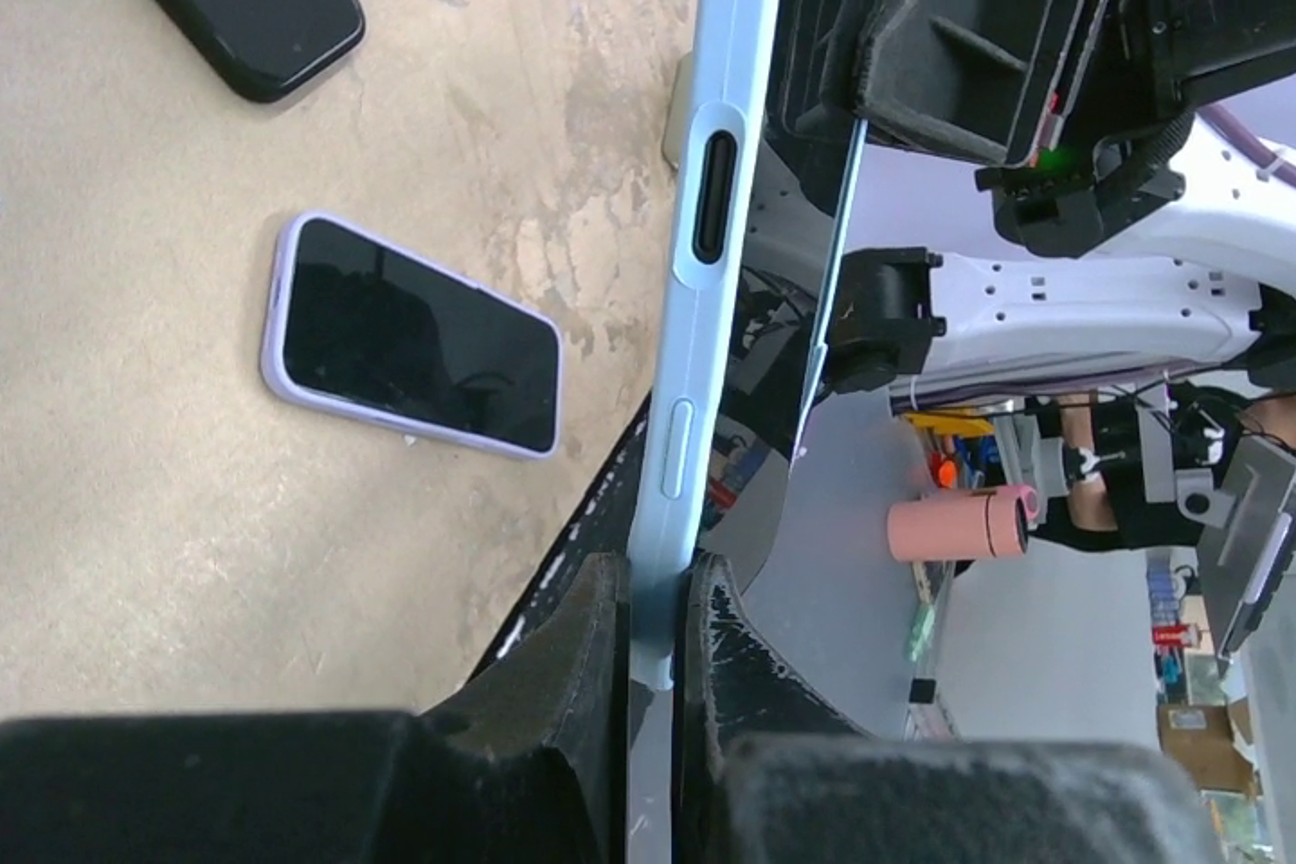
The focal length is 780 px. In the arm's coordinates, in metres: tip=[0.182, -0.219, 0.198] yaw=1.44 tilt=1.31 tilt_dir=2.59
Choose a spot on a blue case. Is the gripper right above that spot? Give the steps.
Blue case: pixel (695, 391)
Spot straight below the gripper: (177, 594)
Gap right in the picture ~ -0.026 m, after correcting for the viewing angle (in raw pixels, the point is right of the landing spot)
Gap up in the picture ~ 0.025 m
Picture right, in the arm's axes = (cos(yaw), sin(yaw)) = (cos(1.44), sin(1.44)) = (0.130, 0.991)
Picture up, in the arm's axes = (-sin(yaw), cos(yaw)) = (-0.991, 0.130)
Move = gap right * picture right + gap up * picture up = -0.026 * (0.130, 0.991) + 0.025 * (-0.991, 0.130) = (-0.028, -0.023) m
New position = tip + move = (0.182, -0.219) + (-0.028, -0.023) = (0.154, -0.242) m
Distance to move = sqrt((-0.028)**2 + (-0.023)**2) = 0.036 m
Lined up (within 0.02 m)? 0.036 >= 0.02, so no
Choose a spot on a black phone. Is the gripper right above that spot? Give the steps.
Black phone: pixel (265, 40)
Spot straight below the gripper: (177, 594)
Gap right in the picture ~ -0.011 m, after correcting for the viewing angle (in raw pixels, the point is right of the landing spot)
Gap up in the picture ~ 0.198 m
Picture right, in the arm's axes = (cos(yaw), sin(yaw)) = (cos(1.44), sin(1.44)) = (0.130, 0.991)
Picture up, in the arm's axes = (-sin(yaw), cos(yaw)) = (-0.991, 0.130)
Move = gap right * picture right + gap up * picture up = -0.011 * (0.130, 0.991) + 0.198 * (-0.991, 0.130) = (-0.198, 0.015) m
New position = tip + move = (0.182, -0.219) + (-0.198, 0.015) = (-0.016, -0.204) m
Distance to move = sqrt((-0.198)**2 + 0.015**2) = 0.199 m
Lined up (within 0.02 m)? 0.199 >= 0.02, so no
